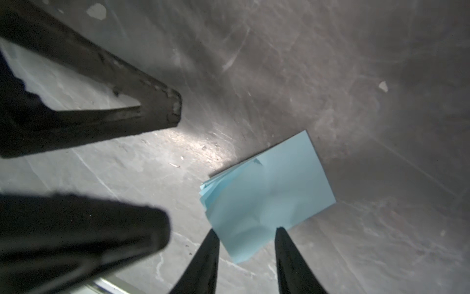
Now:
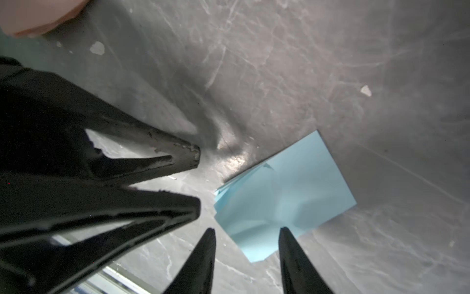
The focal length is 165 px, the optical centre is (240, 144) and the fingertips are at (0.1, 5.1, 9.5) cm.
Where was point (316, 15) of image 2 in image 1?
[344, 7]
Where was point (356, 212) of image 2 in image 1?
[360, 203]
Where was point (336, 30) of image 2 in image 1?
[362, 24]
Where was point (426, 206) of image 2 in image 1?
[424, 199]
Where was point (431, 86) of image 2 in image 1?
[440, 87]
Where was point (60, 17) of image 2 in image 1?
out of view
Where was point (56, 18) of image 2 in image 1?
out of view
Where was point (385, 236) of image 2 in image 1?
[387, 227]
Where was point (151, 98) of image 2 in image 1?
[159, 74]
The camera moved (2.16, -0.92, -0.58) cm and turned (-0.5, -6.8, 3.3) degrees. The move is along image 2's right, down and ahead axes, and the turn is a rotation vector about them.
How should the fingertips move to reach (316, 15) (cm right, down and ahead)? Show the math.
In image 1: (344, 7)
Lens distortion: small
Corrected for the turn = (344, 7) rotated by (0.5, 6.8, -3.3) degrees = (365, -14)
Disparity in x = 365 - 316 = 49 px
Pixels from centre = 365 - 240 = 125 px
Depth = (focal length * move right - pixels from centre * move ahead) / disparity = (165 * 2.16 - 125 * (-0.58)) / 49 = (356.4 - (-72.5)) / 49 = 428.9 / 49 = 8.8 cm
Right of the camera: about 4.0 cm
Down from the camera: about -6.4 cm
From the fingertips = (right, down, depth) - fingertips = (4.0, -6.4, 8.8) - (0.1, 5.1, 9.5) = (3.9, -11.5, -0.7) cm
Between the fingers? no
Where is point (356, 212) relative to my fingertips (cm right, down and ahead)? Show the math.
In image 1: (360, 203)
Lens distortion: small
Corrected for the turn = (360, 203) rotated by (0.5, 6.8, -3.3) degrees = (396, 199)
Disparity in x = 396 - 356 = 40 px
Pixels from centre = 396 - 240 = 156 px
Depth = (focal length * move right - pixels from centre * move ahead) / disparity = (165 * 2.16 - 156 * (-0.58)) / 40 = (356.4 - (-90.48)) / 40 = 446.88 / 40 = 11.2 cm
Right of the camera: about 7.8 cm
Down from the camera: about 4.3 cm
From the fingertips = (right, down, depth) - fingertips = (7.8, 4.3, 11.2) - (0.1, 5.1, 9.5) = (7.7, -0.8, 1.7) cm
Between the fingers? no
